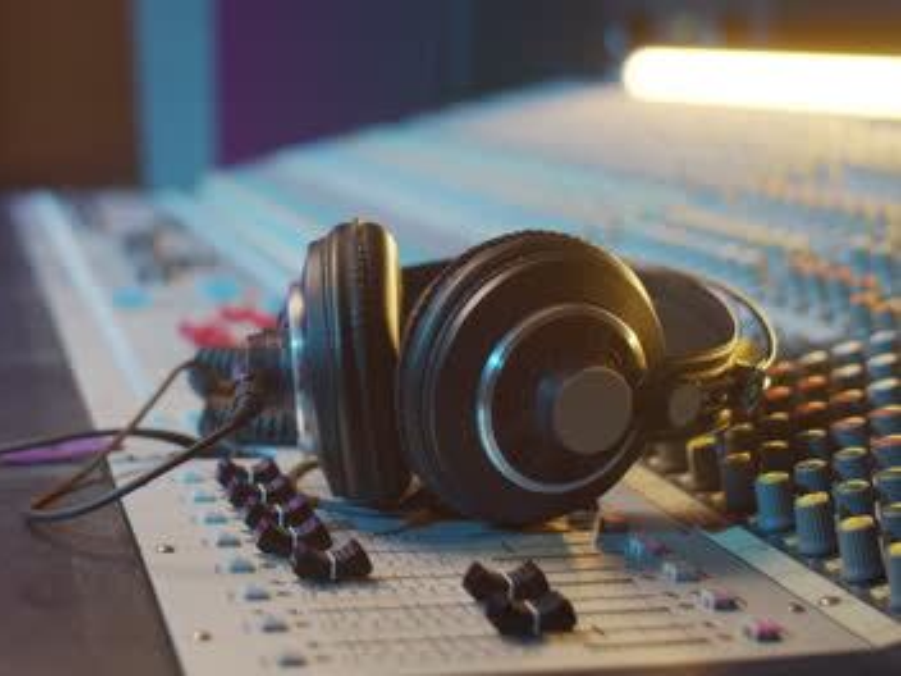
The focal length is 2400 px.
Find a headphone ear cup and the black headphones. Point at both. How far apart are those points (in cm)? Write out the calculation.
Headphone ear cup: at (469, 352), depth ≈ 81.2 cm
Black headphones: at (500, 370), depth ≈ 81.2 cm
Gap in the image plane ≈ 1.2 cm
Depth gap = 81.2 − 81.2 = 0.0 cm
Straight-line distance = √(gap in the image plane² + depth gap²) = √(1.2² + 0.0²) = 1.2 cm
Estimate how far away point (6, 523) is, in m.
0.867
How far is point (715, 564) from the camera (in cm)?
81.3
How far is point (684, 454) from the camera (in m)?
0.920
